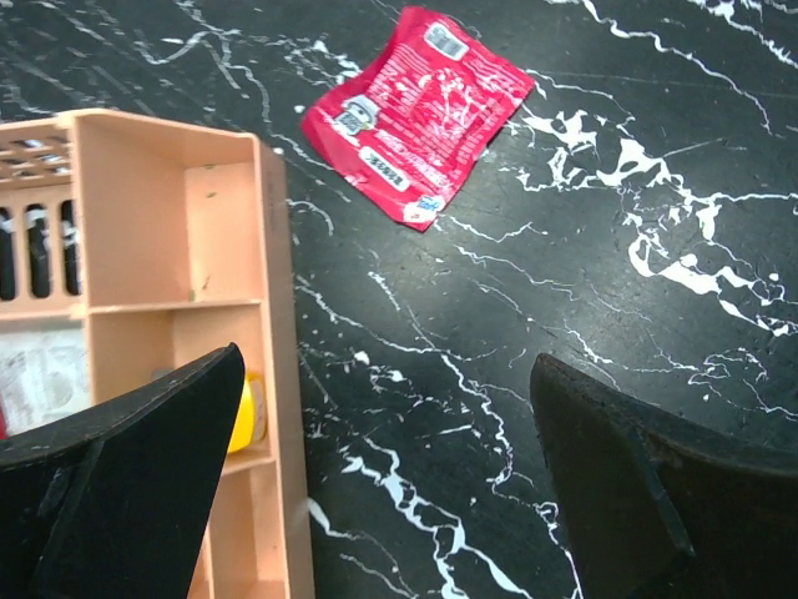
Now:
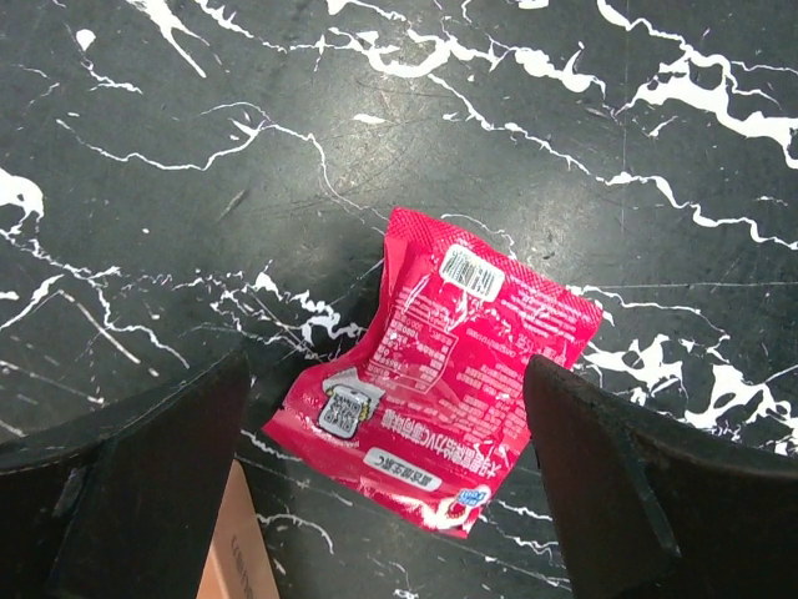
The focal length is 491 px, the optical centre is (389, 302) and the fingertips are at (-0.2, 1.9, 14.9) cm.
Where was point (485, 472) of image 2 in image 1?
[441, 186]
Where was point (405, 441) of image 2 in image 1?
[389, 149]
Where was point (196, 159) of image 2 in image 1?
out of view
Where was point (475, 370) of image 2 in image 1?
[440, 104]
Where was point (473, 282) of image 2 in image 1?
[446, 48]
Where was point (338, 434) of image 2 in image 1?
[346, 131]
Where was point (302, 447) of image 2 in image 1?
[322, 138]
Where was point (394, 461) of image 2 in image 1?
[379, 159]
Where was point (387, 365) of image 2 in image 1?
[382, 87]
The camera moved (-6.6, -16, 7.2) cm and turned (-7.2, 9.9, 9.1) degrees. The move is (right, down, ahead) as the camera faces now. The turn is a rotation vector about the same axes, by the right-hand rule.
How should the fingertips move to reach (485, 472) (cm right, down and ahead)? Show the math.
Same point in image 1: (441, 186)
Lens distortion: small
With the camera's turn undone = (441, 186) rotated by (7.2, -9.9, -9.1) degrees = (332, 118)
Shift in y = 118 - 472 = -354 px
Pixels from centre = 118 - 302 = -184 px
Depth = (focal length * move down - pixels from centre * move ahead) / shift = (491 * (-16) - (-184) * 7.2) / (-354) = (-7856 - (-1324.8)) / (-354) = -6531.2 / (-354) = 18.4 cm
Right of the camera = (x - centre x) * depth / focal length = (485 - 389) * 18.4 / 491 = 3.6 cm
Down from the camera = (y - centre y) * depth / focal length = (472 - 302) * 18.4 / 491 = 6.4 cm
From the fingertips = (right, down, depth) - fingertips = (3.6, 6.4, 18.4) - (-0.2, 1.9, 14.9) = (3.8, 4.5, 3.5) cm
Between the fingers? no
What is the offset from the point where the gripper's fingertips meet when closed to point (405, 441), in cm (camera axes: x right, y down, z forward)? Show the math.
Same point in image 1: (389, 149)
Lens distortion: small
With the camera's turn undone = (389, 149) rotated by (7.2, -9.9, -9.1) degrees = (270, 84)
Shift in y = 84 - 441 = -357 px
Pixels from centre = 84 - 302 = -218 px
Depth = (focal length * move down - pixels from centre * move ahead) / shift = (491 * (-16) - (-218) * 7.2) / (-357) = (-7856 - (-1569.6)) / (-357) = -6286.4 / (-357) = 17.6 cm
Right of the camera = (x - centre x) * depth / focal length = (405 - 389) * 17.6 / 491 = 0.6 cm
Down from the camera = (y - centre y) * depth / focal length = (441 - 302) * 17.6 / 491 = 5.0 cm
From the fingertips = (right, down, depth) - fingertips = (0.6, 5.0, 17.6) - (-0.2, 1.9, 14.9) = (0.8, 3.1, 2.7) cm
Between the fingers? no
